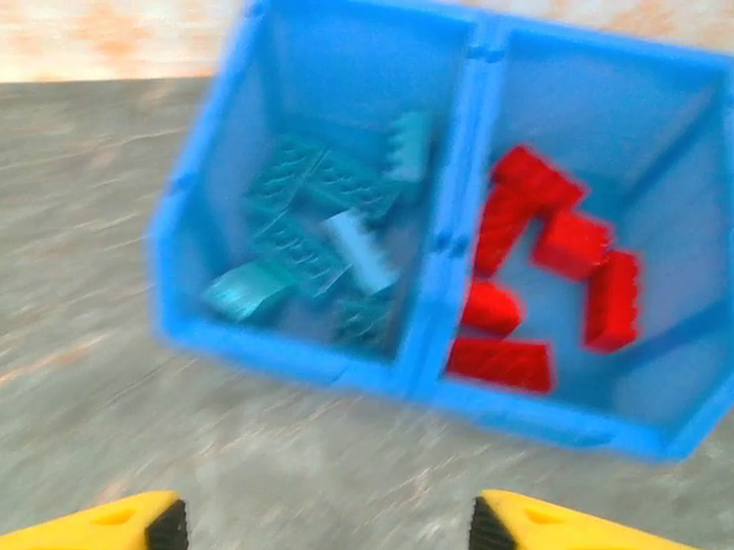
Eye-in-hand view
What width must the gripper clear to close on the on-edge light blue lego near 355,244 (centimeters)? -> 2.4
Please estimate the real-world length of the red lego near 611,288, taking its longest visible dimension. In centimeters, please. -> 6.8
Compute the norm of the vector from the red lego near 611,288 to the on-edge light blue lego near 355,244. In centimeters, please. -> 17.1
length the on-edge light blue lego near 355,244 please
In centimeters, please. -> 6.3
